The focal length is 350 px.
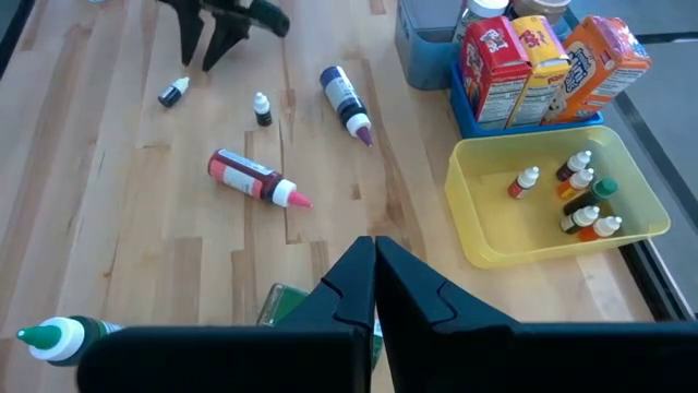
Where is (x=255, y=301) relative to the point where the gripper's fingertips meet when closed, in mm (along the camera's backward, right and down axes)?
(-236, -99, 86)

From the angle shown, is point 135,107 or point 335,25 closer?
point 135,107

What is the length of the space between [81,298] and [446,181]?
1.280 ft

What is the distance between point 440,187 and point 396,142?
78 millimetres

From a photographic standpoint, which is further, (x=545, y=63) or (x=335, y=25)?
(x=335, y=25)

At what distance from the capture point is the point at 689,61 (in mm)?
1823

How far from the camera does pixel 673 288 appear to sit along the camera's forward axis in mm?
348

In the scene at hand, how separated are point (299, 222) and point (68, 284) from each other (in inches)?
9.24

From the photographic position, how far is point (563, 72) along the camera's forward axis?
1.110 feet

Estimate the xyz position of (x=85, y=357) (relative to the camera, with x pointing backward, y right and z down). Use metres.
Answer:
(-0.035, -0.026, 0.016)

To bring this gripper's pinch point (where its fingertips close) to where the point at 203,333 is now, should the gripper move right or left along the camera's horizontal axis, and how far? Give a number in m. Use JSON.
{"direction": "left", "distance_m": 0.025}

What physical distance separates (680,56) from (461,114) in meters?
2.243

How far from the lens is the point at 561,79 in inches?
13.65

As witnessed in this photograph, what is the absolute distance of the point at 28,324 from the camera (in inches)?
12.91

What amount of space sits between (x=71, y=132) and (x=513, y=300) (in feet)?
1.773

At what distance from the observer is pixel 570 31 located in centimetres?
42.0

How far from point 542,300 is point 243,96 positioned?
16.61 inches

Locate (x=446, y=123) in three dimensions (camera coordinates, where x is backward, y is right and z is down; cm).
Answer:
(-45.3, 12.9, -9.1)

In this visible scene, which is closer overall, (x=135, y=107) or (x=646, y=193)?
(x=646, y=193)

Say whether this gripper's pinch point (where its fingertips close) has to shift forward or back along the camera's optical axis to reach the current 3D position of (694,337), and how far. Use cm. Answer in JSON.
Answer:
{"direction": "back", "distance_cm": 7.4}

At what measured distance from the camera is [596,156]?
15.25 inches

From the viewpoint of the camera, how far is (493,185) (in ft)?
1.359

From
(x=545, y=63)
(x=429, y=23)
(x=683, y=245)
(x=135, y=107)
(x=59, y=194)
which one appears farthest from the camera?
(x=683, y=245)

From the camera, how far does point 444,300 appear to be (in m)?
0.066

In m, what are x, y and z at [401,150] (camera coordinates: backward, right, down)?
(-0.432, 0.068, -0.055)

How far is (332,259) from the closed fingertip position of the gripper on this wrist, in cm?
26.4

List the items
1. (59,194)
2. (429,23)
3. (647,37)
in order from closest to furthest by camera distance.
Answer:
(59,194) < (429,23) < (647,37)
